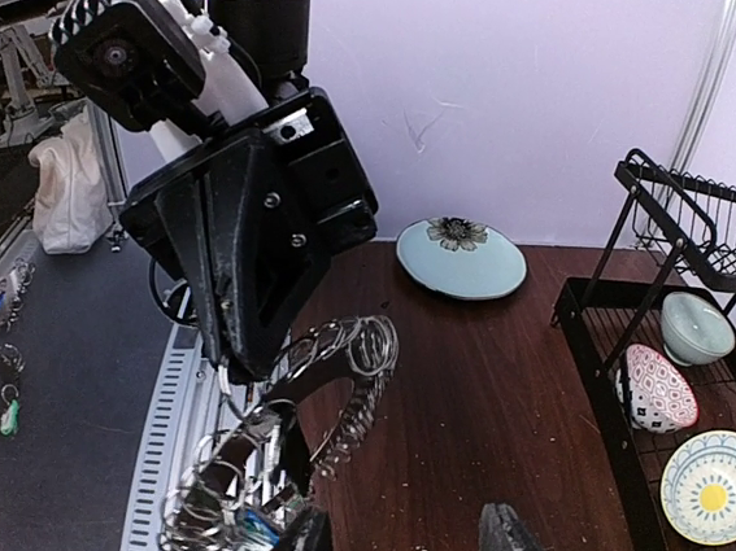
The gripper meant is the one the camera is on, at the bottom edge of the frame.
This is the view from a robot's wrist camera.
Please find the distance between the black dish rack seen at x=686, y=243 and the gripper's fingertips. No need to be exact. 0.35 meters
